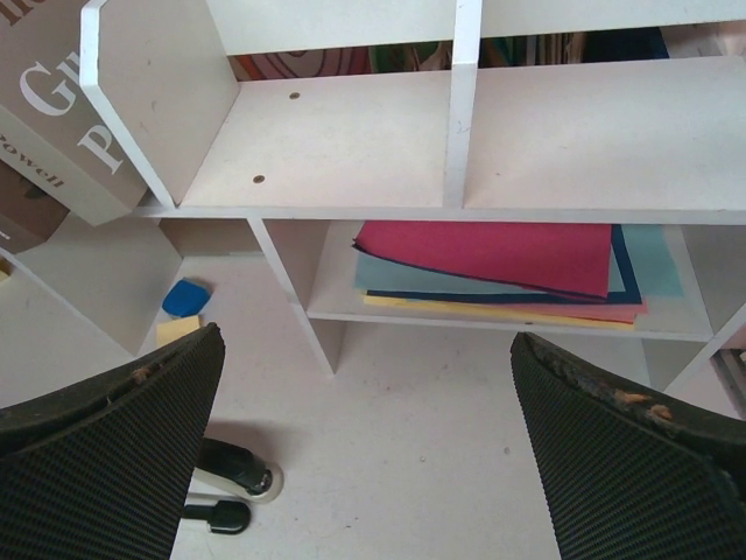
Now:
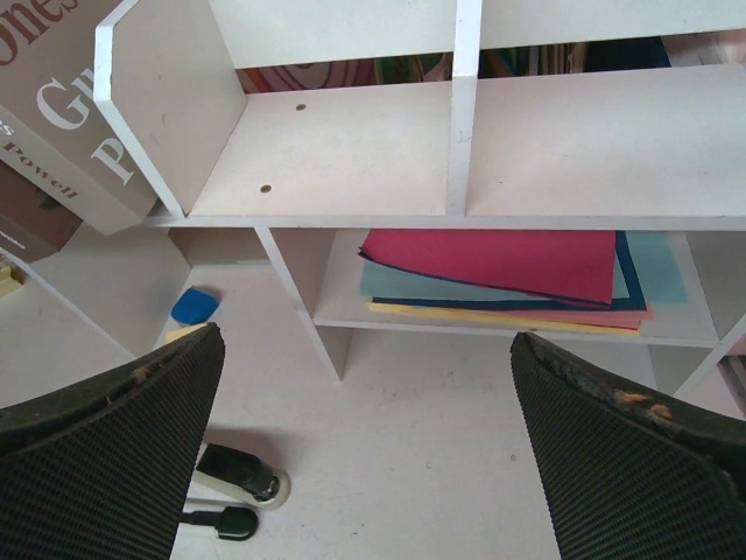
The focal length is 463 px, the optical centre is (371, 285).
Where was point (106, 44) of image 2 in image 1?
[92, 28]
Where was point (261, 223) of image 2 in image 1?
[254, 214]
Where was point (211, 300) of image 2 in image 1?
[203, 292]
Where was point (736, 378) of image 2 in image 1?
[727, 372]
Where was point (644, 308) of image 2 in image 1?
[639, 302]
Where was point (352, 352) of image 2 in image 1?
[346, 346]
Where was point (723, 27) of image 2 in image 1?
[724, 18]
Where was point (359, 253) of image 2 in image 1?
[353, 245]
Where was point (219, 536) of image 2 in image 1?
[212, 529]
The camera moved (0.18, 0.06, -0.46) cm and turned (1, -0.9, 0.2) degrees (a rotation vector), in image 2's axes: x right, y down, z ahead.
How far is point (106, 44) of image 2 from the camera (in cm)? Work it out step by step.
In image 1: (92, 28)
Lens distortion: small
With the camera's turn undone = (92, 28) rotated by (-1, 0.9, -0.2) degrees = (104, 42)
Disparity in x = 104 − 106 = -2 px, too small to triangulate
Depth by eye ≈ 24.1 cm
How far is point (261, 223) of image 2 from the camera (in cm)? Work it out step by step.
In image 1: (254, 214)
Lens distortion: small
With the camera's turn undone = (254, 214) rotated by (-1, 0.9, -0.2) degrees = (262, 223)
Disparity in x = 262 − 261 = 1 px, too small to triangulate
Depth by eye ≈ 30.5 cm
